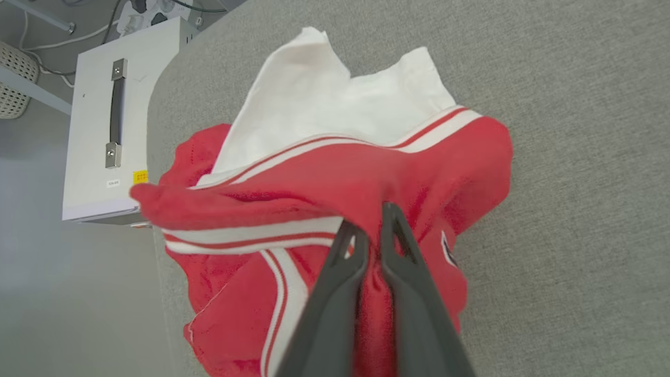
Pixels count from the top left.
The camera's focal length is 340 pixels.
In this photo, does the point at (595, 37) lie less than 0.1 m from the point the shot was taken from? Answer: No.
Say how far the point at (658, 174) is from the point at (5, 18). Answer: I get 1.691 m.
Where along the depth axis is the point at (535, 351), counting from the camera? Answer: The point at (535, 351) sits about 0.166 m away.
